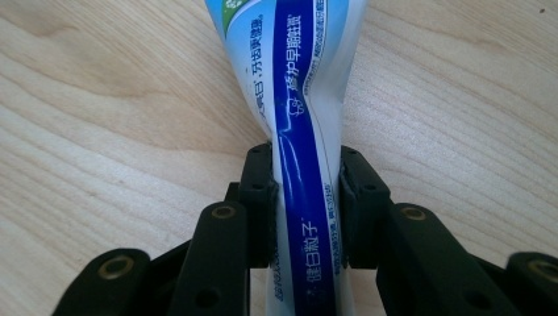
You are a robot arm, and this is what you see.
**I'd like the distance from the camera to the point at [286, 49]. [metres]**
about 0.076 m

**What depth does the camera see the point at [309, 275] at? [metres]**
about 0.072 m

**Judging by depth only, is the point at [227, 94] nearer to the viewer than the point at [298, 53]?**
no

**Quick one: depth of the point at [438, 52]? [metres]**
about 0.121 m

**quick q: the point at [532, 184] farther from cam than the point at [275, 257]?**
yes

